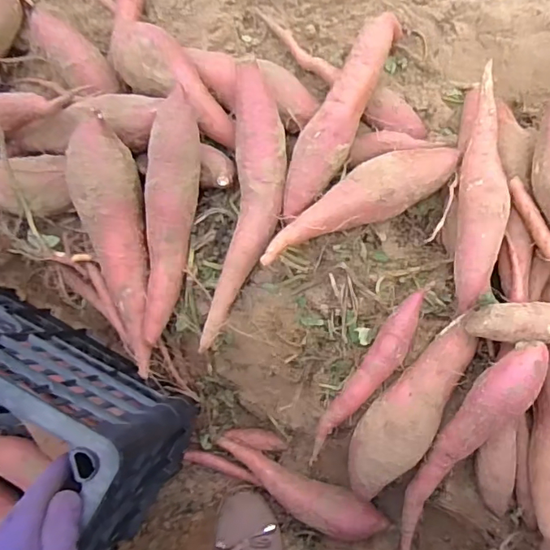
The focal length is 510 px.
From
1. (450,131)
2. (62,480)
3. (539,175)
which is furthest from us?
(450,131)

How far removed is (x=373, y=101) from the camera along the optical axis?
1.790ft

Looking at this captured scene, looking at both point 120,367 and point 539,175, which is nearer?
point 539,175

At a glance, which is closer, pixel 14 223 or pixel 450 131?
pixel 450 131

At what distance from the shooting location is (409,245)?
53.6 centimetres

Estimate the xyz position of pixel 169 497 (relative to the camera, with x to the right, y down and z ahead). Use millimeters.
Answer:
(-142, 303, 678)

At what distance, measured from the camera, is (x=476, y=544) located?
0.566 m

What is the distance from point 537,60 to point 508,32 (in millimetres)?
44

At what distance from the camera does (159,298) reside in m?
0.553

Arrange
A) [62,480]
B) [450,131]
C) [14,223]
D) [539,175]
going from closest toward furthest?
[62,480], [539,175], [450,131], [14,223]

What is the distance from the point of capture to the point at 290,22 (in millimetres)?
619

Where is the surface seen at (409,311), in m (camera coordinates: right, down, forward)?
(0.130, 0.036, 0.481)

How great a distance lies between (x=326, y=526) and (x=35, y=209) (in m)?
0.482

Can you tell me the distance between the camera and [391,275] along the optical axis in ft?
1.729

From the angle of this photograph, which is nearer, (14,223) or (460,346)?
(460,346)

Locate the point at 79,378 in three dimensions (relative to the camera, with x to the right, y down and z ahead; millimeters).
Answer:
(-192, 105, 518)

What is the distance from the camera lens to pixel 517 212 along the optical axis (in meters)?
0.483

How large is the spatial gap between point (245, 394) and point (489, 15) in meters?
0.499

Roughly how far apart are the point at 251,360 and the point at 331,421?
4.48 inches

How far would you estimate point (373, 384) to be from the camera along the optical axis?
49.7 cm

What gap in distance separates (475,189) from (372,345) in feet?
0.576

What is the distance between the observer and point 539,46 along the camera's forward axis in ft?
1.827

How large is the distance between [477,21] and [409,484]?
1.656 feet
